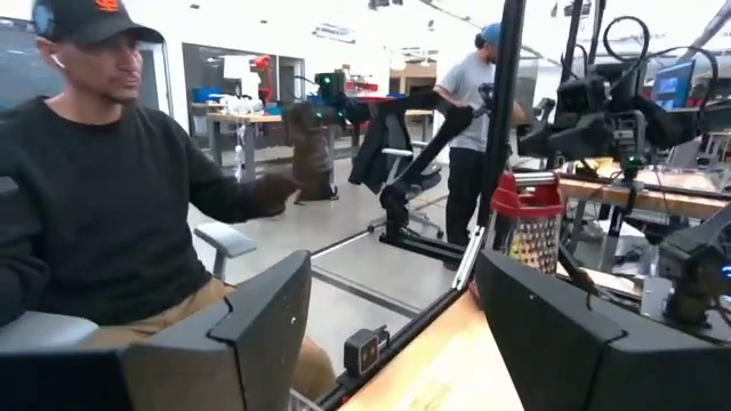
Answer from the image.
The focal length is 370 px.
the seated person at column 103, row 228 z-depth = 0.8 m
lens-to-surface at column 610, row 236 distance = 2.9 m
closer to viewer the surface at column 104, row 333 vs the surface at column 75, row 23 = the surface at column 75, row 23
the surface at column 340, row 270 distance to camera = 2.7 m
